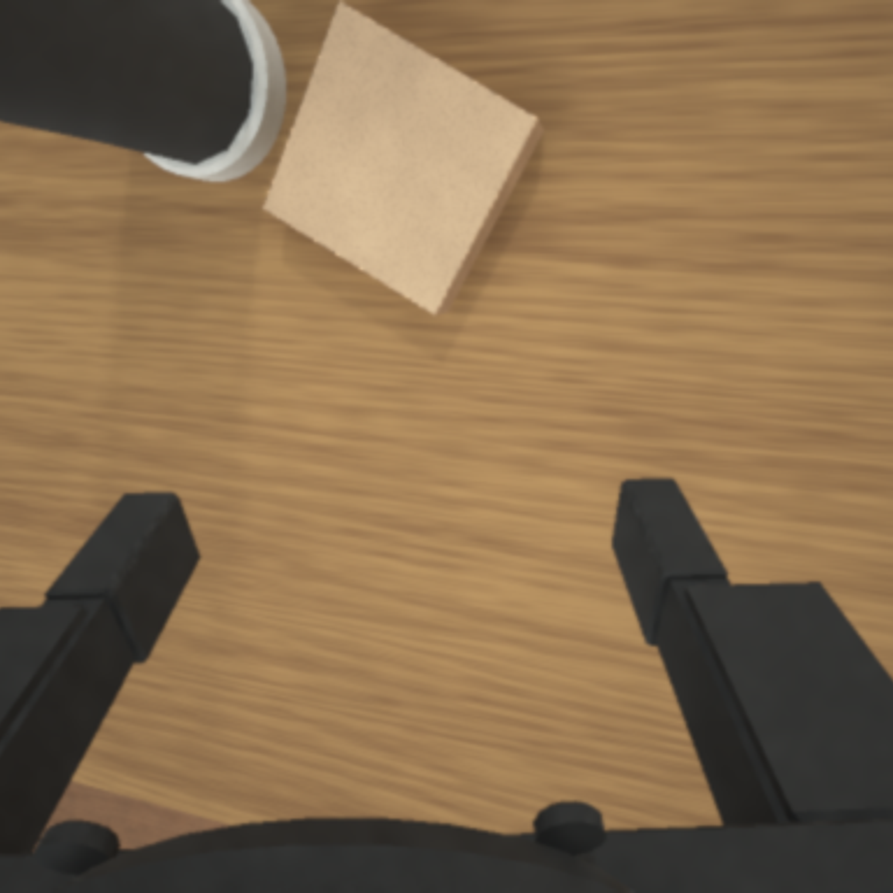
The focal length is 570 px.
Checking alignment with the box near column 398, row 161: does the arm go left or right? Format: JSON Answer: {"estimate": "left"}
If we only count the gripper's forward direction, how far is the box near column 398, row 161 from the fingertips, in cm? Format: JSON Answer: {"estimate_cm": 21.3}
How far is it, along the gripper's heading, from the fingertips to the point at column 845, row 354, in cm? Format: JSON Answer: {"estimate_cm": 16.0}
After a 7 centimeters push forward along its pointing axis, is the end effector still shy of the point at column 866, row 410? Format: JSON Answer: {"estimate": true}
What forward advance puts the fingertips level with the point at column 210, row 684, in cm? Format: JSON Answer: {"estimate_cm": 18.7}
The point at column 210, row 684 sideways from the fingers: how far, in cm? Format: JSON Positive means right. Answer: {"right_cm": -17.4}
